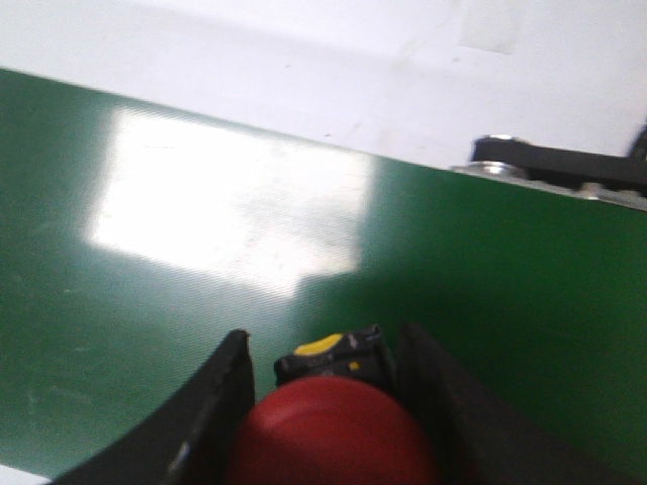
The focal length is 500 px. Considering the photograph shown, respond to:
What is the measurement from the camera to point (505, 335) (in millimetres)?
186

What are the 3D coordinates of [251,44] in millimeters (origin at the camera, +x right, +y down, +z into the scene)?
(-39, -105, 282)

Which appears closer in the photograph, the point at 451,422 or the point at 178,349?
the point at 451,422

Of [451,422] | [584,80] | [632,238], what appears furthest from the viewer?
[584,80]

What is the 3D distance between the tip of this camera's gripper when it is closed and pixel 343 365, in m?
0.003

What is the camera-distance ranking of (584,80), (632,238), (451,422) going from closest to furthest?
(451,422), (632,238), (584,80)

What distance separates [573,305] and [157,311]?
0.157 m

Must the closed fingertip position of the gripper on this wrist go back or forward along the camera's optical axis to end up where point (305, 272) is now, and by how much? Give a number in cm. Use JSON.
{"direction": "forward", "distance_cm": 7.6}

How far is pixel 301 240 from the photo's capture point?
194 mm

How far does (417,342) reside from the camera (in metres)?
0.101

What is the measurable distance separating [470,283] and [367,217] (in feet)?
0.151

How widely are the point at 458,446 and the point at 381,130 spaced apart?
21.8 cm

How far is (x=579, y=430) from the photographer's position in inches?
7.11

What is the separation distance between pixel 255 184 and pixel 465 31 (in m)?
0.159

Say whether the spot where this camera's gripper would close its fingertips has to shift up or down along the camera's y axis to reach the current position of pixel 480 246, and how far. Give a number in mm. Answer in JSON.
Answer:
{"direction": "up", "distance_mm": 26}

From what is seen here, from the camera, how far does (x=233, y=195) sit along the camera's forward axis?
0.198m

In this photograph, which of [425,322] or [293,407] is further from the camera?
[425,322]

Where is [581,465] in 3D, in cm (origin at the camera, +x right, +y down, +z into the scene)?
(3.2, 2.9, 6.2)

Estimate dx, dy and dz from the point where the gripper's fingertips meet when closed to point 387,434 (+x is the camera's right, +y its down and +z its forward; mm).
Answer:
(9, 5, -26)

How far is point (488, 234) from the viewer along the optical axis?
19.0 cm

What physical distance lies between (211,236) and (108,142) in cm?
5.8

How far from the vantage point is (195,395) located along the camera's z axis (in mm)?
84

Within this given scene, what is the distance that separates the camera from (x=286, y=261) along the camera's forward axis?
7.62 inches

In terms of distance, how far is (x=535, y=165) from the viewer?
0.215 metres

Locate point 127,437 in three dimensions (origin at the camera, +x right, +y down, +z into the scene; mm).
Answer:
(-28, 30, 73)

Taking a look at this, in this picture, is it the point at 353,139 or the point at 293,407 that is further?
the point at 353,139
